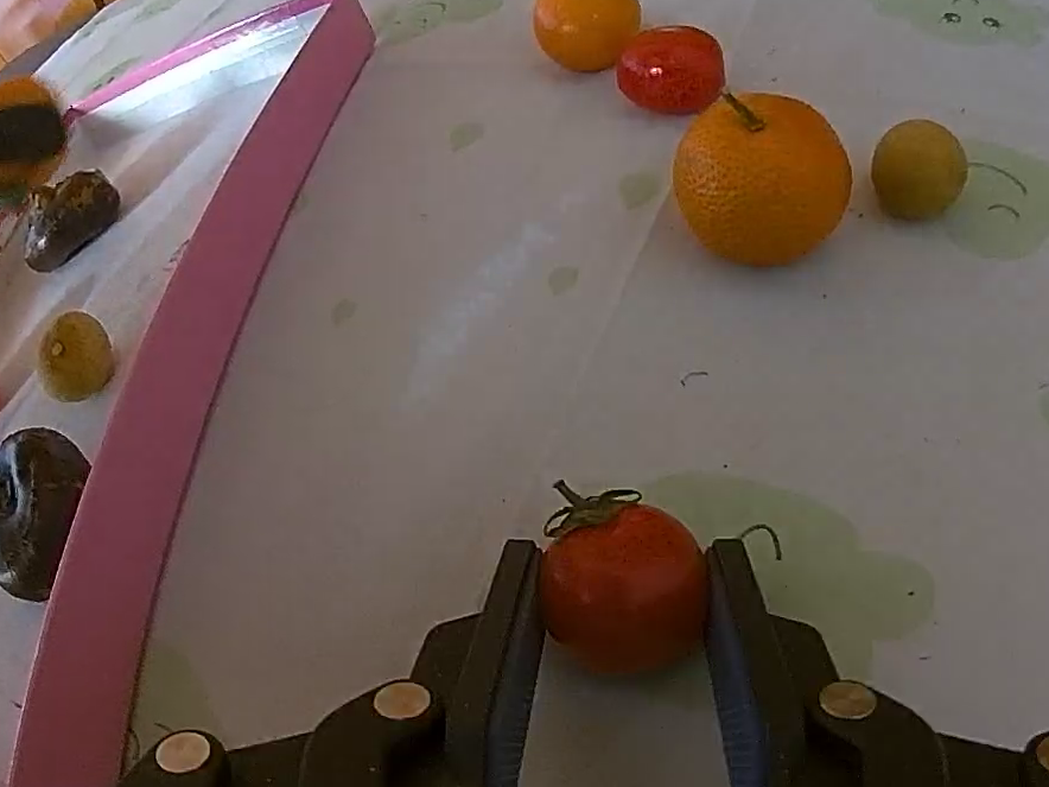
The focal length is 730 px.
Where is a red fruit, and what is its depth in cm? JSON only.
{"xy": [621, 579], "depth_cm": 10.8}
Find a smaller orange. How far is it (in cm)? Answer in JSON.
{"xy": [587, 12], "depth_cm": 20.9}
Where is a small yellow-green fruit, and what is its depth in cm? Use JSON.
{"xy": [917, 172], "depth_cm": 15.7}
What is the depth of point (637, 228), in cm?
18.3
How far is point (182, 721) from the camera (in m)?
0.12
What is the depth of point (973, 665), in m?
0.11
